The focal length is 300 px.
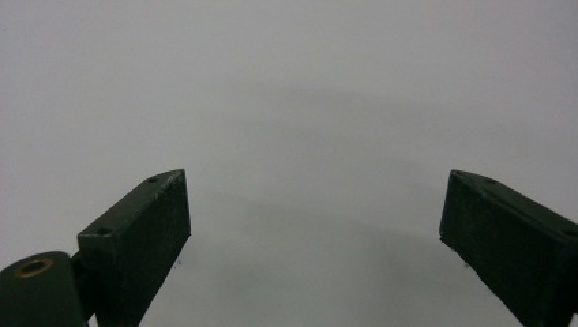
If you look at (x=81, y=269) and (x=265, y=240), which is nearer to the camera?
(x=81, y=269)

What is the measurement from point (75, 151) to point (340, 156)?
0.414ft

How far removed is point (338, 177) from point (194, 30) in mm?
134

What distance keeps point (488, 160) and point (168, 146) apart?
5.97 inches

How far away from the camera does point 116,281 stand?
58 millimetres

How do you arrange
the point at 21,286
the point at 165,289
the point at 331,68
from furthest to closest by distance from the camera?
1. the point at 331,68
2. the point at 165,289
3. the point at 21,286

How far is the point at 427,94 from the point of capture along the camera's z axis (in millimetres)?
159

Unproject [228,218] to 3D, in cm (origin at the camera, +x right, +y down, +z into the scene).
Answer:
(-2.5, 2.3, 12.4)

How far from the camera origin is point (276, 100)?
6.17 inches

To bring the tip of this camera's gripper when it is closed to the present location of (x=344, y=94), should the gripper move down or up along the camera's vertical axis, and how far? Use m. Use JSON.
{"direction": "up", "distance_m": 0.043}

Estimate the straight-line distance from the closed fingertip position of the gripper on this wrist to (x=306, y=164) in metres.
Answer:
0.025

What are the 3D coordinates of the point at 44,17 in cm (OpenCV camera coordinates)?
(-16.1, -9.7, 19.5)

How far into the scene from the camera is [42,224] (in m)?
0.123

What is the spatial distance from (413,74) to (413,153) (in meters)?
0.054

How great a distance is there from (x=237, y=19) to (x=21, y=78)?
0.129 metres

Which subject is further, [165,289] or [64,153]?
[64,153]

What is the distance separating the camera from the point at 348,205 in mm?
127

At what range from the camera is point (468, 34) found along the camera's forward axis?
0.184m

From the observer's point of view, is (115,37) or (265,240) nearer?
(265,240)

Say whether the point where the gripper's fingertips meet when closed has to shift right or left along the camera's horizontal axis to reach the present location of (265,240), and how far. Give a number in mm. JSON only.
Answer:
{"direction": "left", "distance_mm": 18}

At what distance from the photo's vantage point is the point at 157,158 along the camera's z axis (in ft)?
0.456

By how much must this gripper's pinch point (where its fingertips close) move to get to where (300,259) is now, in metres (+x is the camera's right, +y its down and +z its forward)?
(-0.004, 0.031, 0.003)

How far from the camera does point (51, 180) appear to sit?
133mm

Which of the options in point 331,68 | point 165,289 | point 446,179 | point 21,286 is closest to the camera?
point 21,286

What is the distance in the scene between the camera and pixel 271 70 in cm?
16.8

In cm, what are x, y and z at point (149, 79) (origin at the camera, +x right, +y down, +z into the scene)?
(-7.8, -4.7, 16.5)

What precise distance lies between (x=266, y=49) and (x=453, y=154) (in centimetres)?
11.8
